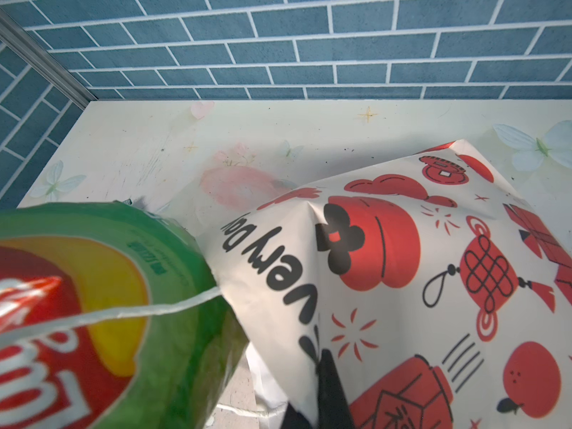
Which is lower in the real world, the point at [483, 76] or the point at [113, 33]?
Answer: point at [483, 76]
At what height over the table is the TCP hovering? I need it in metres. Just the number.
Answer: 0.208
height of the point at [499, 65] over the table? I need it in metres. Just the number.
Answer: 0.036
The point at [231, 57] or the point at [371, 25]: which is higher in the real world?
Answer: point at [371, 25]
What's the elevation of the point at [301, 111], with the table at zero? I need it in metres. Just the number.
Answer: 0.000
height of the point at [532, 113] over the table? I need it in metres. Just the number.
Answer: 0.000
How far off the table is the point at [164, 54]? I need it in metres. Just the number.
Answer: 0.069
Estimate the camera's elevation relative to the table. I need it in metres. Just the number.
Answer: 0.313
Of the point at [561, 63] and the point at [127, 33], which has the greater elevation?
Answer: point at [127, 33]
